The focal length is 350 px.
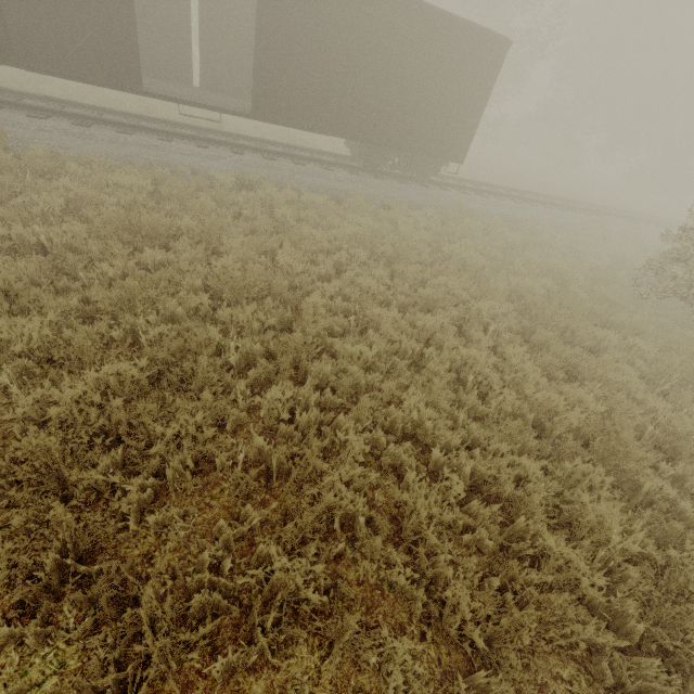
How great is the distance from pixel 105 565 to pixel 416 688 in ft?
8.00

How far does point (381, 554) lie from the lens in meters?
3.27

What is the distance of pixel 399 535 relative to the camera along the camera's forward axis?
3.61 meters

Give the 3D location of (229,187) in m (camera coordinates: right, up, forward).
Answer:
(-3.21, 4.36, 9.46)

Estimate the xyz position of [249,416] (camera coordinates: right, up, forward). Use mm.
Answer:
(-1206, -869, 4312)

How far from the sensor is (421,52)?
34.6 feet

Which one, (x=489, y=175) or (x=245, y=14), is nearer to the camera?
(x=245, y=14)

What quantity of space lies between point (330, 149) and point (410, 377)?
15.3m

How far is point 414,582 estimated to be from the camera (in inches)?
121

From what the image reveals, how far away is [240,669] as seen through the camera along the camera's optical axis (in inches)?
99.4

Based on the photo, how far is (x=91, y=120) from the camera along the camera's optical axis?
32.6 ft

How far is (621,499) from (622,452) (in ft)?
2.05

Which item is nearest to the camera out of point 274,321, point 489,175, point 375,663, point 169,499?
point 375,663

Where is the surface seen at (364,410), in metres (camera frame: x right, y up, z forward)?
(0.25, -0.87, 4.78)

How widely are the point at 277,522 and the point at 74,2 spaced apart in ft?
38.6

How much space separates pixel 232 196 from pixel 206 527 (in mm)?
8438

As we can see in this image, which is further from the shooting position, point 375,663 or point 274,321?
point 274,321

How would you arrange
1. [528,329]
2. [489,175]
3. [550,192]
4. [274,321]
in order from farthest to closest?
[489,175] → [550,192] → [528,329] → [274,321]

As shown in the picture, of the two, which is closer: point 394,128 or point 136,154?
point 136,154

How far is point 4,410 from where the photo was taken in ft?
11.4

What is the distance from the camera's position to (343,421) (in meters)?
4.19

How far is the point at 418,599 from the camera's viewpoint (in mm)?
3092
